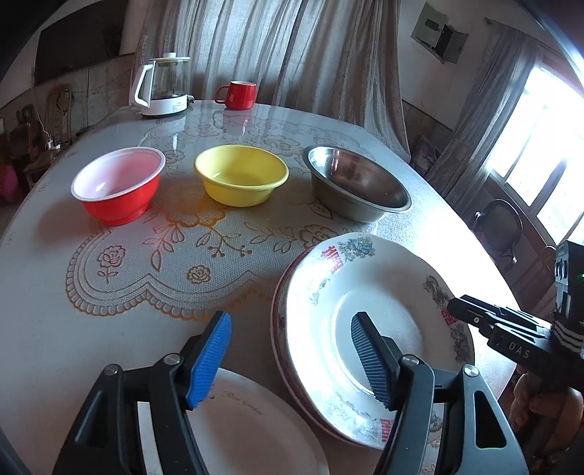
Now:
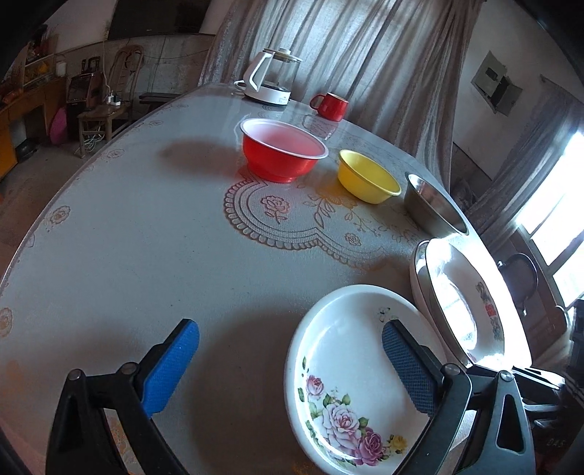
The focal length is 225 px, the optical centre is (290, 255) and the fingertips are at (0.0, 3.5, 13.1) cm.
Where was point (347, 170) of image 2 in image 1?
[202, 177]
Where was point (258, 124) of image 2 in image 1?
[95, 165]
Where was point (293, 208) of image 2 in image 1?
[128, 255]
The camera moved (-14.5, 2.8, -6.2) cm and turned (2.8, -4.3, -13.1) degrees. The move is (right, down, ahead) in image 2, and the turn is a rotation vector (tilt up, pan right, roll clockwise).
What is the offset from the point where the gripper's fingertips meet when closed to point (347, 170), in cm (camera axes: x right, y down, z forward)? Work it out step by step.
In image 1: (202, 177)
Lens distortion: too large to triangulate
Depth ≈ 30.2 cm
Right of the camera ≈ 8.3 cm
Down from the camera ≈ -12.3 cm
Offset = (right, down, depth) - fingertips = (8.3, -12.3, 30.2) - (0.0, 3.5, 13.1) = (8.3, -15.8, 17.1) cm
Between the fingers? no
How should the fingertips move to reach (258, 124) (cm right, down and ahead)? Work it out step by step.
In image 1: (95, 165)
Lens distortion: too large to triangulate
Depth ≈ 26.8 cm
Right of the camera ≈ -4.4 cm
Down from the camera ≈ -18.0 cm
Offset = (right, down, depth) - fingertips = (-4.4, -18.0, 26.8) - (0.0, 3.5, 13.1) = (-4.4, -21.5, 13.7) cm
Between the fingers? no
